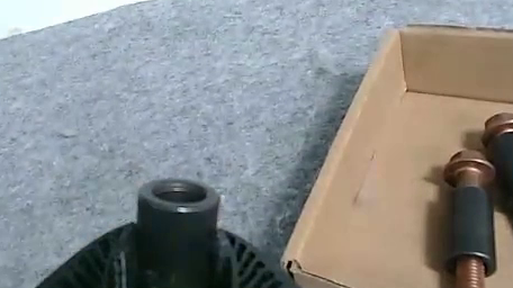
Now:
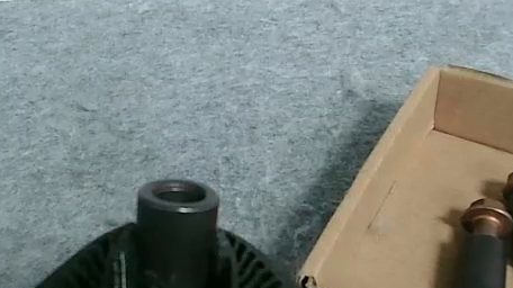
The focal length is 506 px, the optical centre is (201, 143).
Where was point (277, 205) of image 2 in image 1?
[262, 195]
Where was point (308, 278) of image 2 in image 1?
[292, 262]
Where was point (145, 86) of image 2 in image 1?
[121, 102]
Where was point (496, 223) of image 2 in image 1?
[477, 173]
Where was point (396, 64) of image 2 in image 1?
[363, 34]
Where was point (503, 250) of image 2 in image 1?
[488, 199]
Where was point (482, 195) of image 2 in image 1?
[462, 147]
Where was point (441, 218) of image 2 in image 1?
[424, 178]
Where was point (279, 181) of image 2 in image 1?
[262, 171]
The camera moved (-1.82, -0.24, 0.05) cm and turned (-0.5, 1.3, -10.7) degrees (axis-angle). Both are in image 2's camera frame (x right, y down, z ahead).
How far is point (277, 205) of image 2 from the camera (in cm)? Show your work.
In image 1: (262, 195)
Lens distortion: small
With the camera's turn undone = (262, 195) rotated by (0.5, -1.3, 10.7) degrees = (240, 200)
Parallax in x = 240 − 277 = -37 px
Pixels from centre = 240 − 201 = 39 px
Depth = (focal length × move right − pixels from centre × move ahead) / parallax = (506 × (-1.82) − 39 × 0.05) / (-37) = (-920.92 − 1.95) / (-37) = -922.87 / (-37) = 24.9 cm
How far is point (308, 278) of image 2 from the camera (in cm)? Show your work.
In image 1: (292, 262)
Lens distortion: small
With the camera's turn undone = (292, 262) rotated by (0.5, -1.3, 10.7) degrees = (257, 271)
Parallax in x = 257 − 308 = -51 px
Pixels from centre = 257 − 201 = 56 px
Depth = (focal length × move right − pixels from centre × move ahead) / parallax = (506 × (-1.82) − 56 × 0.05) / (-51) = (-920.92 − 2.8) / (-51) = -923.72 / (-51) = 18.1 cm
